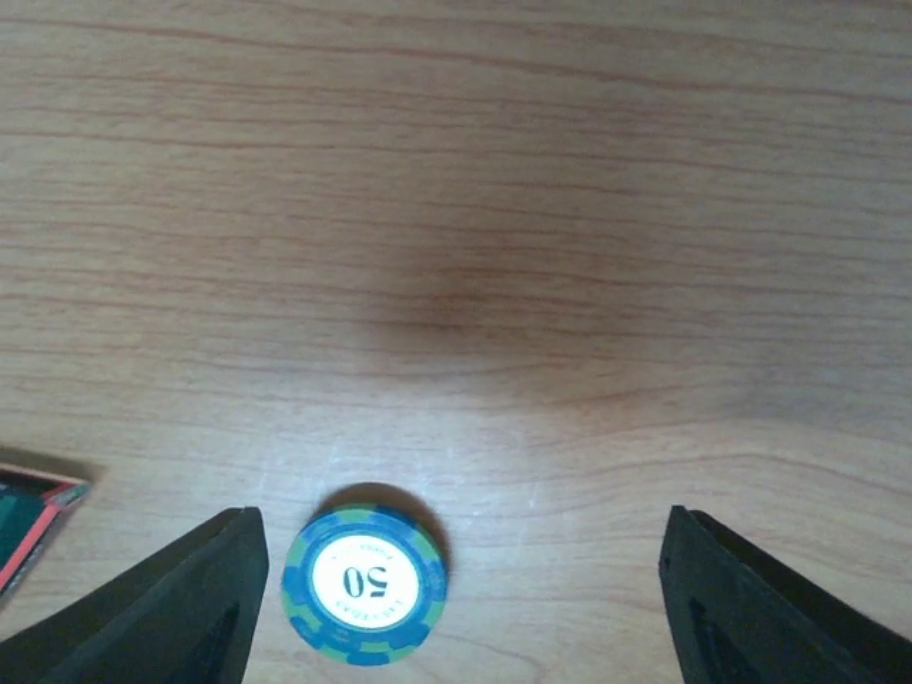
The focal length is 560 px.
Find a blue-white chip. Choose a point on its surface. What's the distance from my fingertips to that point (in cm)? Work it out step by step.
Where the fingertips would meet: at (462, 538), depth ≈ 9.5 cm
Blue-white chip: at (365, 573), depth ≈ 13.4 cm
Ahead = object depth − fingertip depth = 13.4 − 9.5 = 3.9 cm
Right of the fingertips ≈ -2.3 cm
Down from the fingertips ≈ 2.2 cm
Straight-line distance = √(ahead² + right² + down²) = √(3.9² + (-2.3)² + 2.2²) = 5.0 cm
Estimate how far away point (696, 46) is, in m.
0.11
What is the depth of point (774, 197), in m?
0.11
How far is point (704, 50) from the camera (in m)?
0.11
